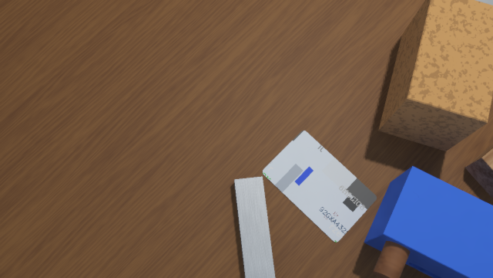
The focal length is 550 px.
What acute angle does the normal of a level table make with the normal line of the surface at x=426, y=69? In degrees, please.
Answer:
0
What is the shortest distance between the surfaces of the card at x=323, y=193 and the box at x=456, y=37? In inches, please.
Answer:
1.8
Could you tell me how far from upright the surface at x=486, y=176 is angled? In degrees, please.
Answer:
0
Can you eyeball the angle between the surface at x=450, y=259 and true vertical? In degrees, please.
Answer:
90
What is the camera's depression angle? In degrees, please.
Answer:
73
